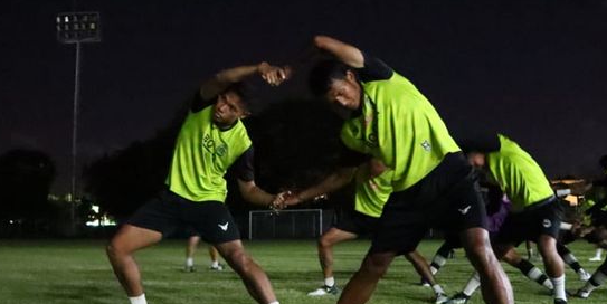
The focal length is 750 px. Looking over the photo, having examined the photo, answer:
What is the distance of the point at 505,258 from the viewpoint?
10.3 m

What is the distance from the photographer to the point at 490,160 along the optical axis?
952cm

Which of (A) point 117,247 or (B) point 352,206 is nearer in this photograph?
(A) point 117,247

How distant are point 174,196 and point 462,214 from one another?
2.93 m

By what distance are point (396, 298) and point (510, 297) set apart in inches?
190

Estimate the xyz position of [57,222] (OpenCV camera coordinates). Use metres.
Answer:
(-19.99, 5.78, 60.65)

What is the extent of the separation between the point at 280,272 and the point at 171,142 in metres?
47.2

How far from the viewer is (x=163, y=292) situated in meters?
10.9

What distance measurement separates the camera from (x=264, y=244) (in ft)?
126

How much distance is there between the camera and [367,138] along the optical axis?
567cm

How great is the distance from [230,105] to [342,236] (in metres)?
4.83

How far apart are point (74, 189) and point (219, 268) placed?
114 feet

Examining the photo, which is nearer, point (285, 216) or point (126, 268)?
point (126, 268)

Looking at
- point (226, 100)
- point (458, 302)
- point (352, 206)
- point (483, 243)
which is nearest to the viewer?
point (483, 243)

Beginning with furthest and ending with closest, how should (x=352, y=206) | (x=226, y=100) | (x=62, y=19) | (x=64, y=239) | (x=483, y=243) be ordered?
1. (x=62, y=19)
2. (x=64, y=239)
3. (x=352, y=206)
4. (x=226, y=100)
5. (x=483, y=243)

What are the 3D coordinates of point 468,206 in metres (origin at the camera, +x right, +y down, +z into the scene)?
(1.18, 0.39, 5.43)

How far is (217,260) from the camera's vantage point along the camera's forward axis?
1679 centimetres

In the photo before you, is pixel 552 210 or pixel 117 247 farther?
pixel 552 210

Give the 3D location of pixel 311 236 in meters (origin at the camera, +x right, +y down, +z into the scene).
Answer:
(0.51, 5.68, 50.94)

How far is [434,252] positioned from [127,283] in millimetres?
19492

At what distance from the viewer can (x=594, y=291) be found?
37.1ft

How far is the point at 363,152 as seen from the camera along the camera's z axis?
611 centimetres

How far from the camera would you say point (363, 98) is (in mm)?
5556
